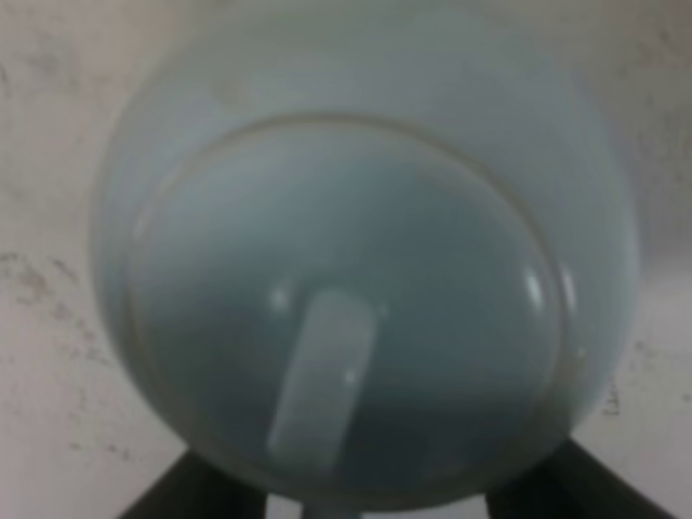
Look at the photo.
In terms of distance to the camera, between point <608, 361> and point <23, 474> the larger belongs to point <23, 474>.
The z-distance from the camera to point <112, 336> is 16.6 cm.
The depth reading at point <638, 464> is 15.9 cm.
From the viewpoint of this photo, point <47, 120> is 14.5 cm away.
